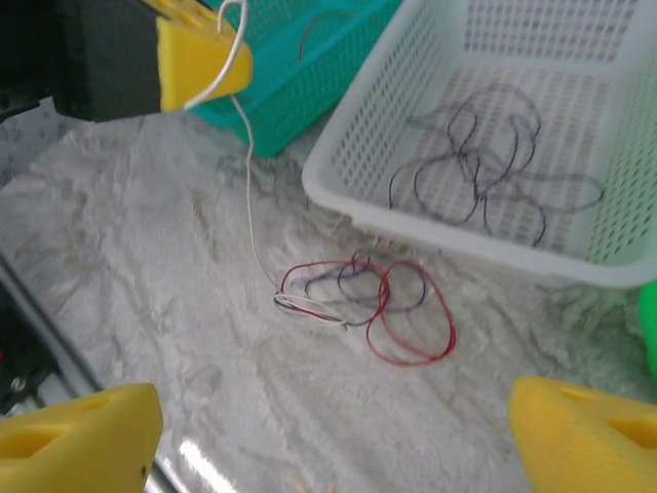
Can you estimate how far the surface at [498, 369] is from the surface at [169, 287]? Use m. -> About 0.342 metres.
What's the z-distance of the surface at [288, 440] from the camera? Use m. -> About 0.336 metres.
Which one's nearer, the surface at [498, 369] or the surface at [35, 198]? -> The surface at [498, 369].
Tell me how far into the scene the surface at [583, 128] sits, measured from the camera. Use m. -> About 0.410 metres.
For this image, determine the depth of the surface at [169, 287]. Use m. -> About 0.445 metres.
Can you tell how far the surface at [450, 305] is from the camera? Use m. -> About 0.360 metres.
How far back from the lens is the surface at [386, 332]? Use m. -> About 0.362 metres.
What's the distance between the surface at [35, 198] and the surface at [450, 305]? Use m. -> About 0.598 metres.
